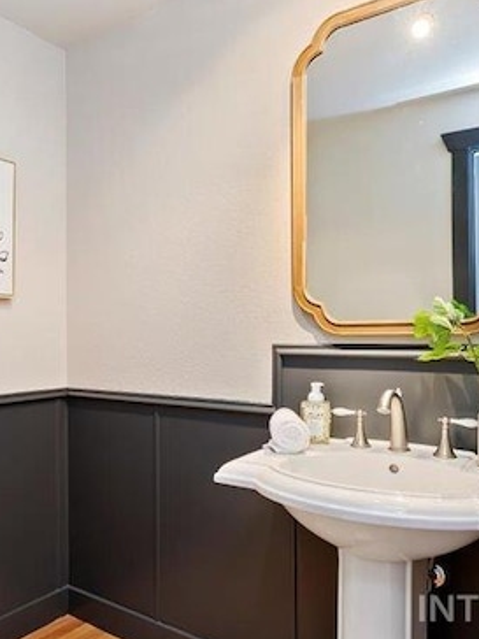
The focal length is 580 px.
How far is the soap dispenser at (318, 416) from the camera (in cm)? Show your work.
Edge pixels: (309, 385), (328, 442)
Physical span ≈ 17.6 cm
Span in the image = √((328 − 309)² + (442 − 385)²) = 60 px
Depth = focal length × physical span ÷ span in the image = 580 × 17.6 ÷ 60 = 170.1 cm
